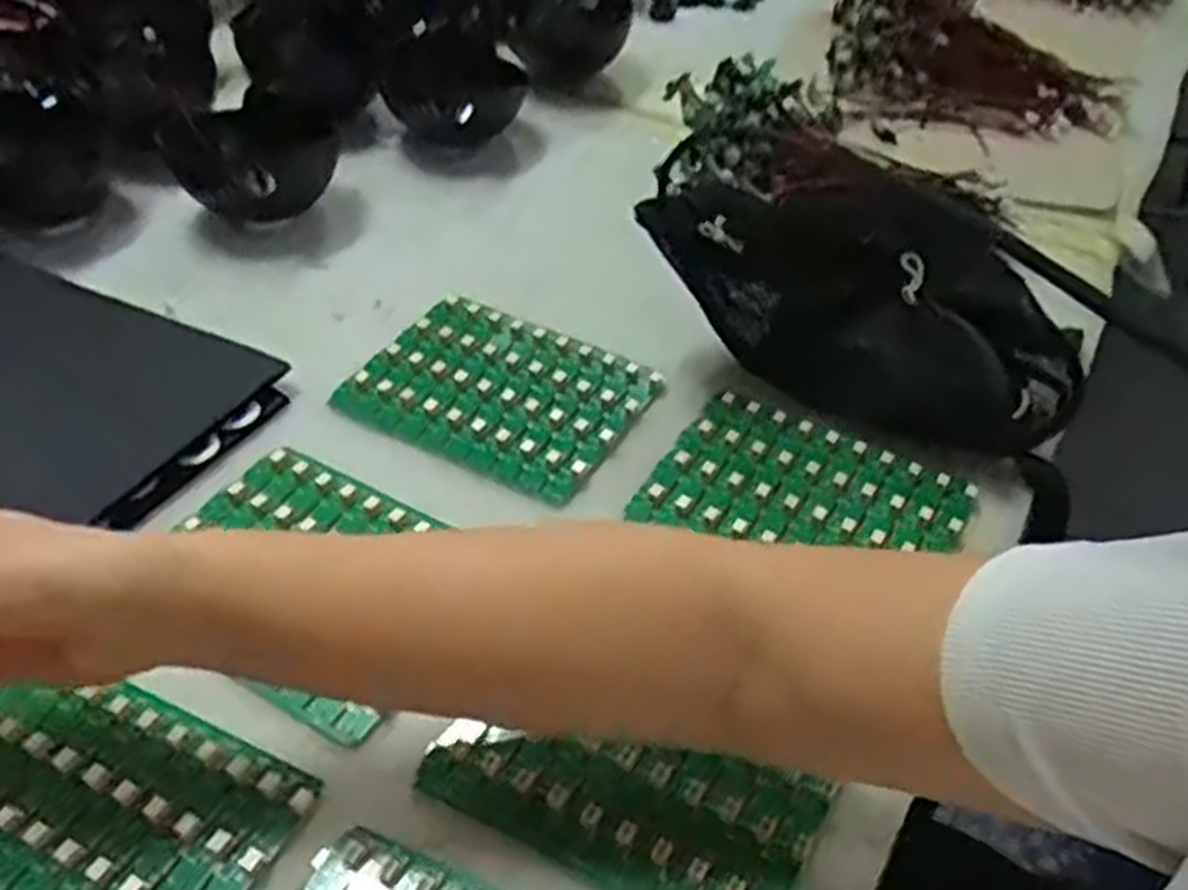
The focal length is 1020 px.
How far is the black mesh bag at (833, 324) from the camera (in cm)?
60.3
